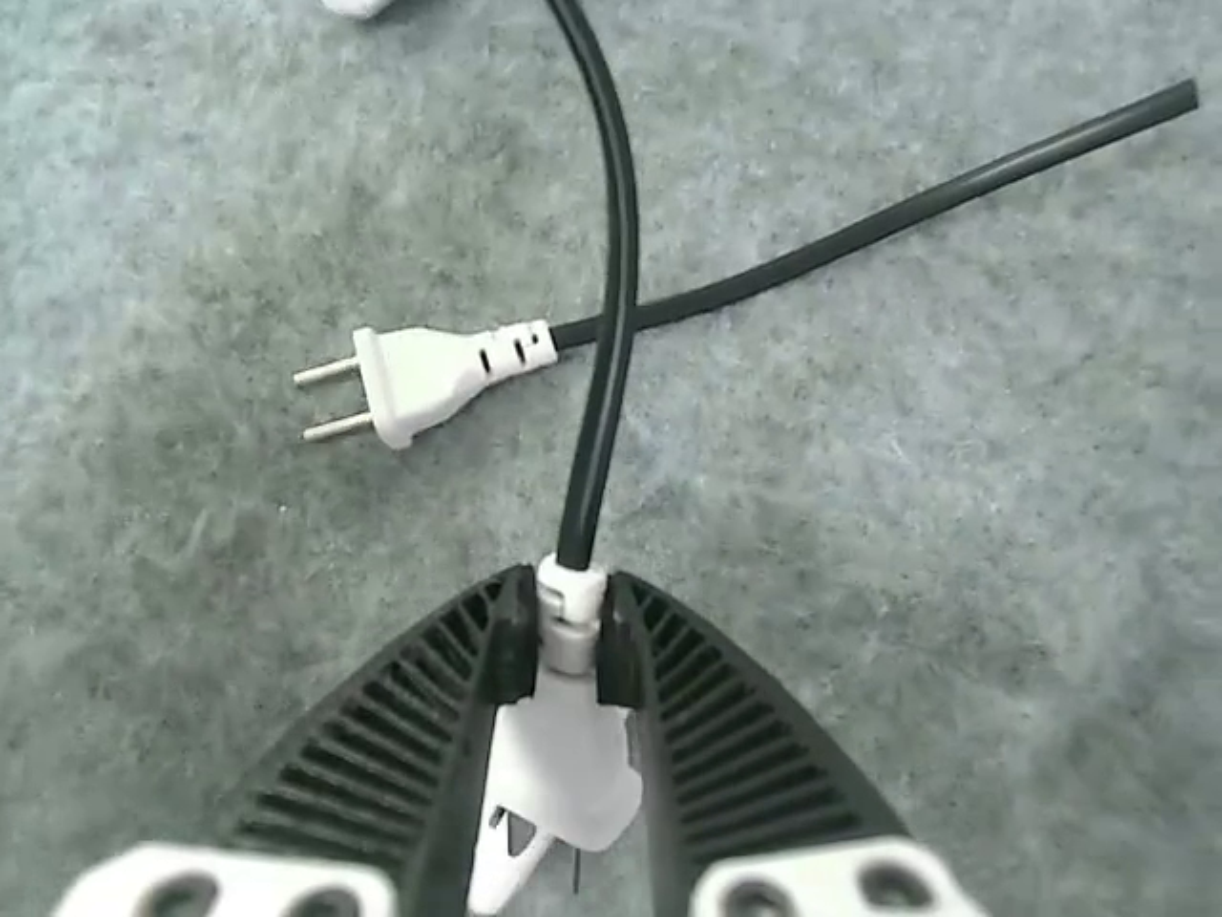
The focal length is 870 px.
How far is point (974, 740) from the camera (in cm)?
17.0
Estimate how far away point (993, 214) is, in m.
0.20
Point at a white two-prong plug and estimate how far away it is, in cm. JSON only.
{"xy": [554, 746], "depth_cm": 13.5}
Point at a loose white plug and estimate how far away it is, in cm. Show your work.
Position in the image: (430, 373)
Edge pixels: (424, 326), (429, 428)
Size in pixels = √((429 - 424)² + (428 - 326)²) = 102 px
Real size ≈ 2.3 cm
Distance from the camera = focal length × real size / size in pixels = 870 × 2.3 / 102 = 19.6 cm
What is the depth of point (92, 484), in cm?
20.7
